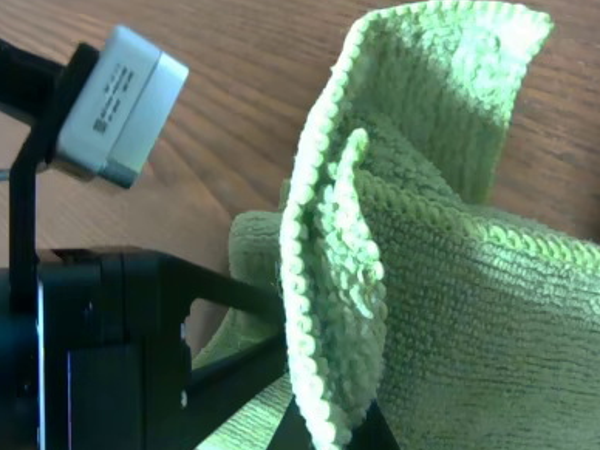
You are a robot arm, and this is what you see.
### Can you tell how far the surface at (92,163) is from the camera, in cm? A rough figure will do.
around 14cm

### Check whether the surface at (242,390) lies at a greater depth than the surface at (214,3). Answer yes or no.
no

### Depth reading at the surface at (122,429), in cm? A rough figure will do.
around 12cm

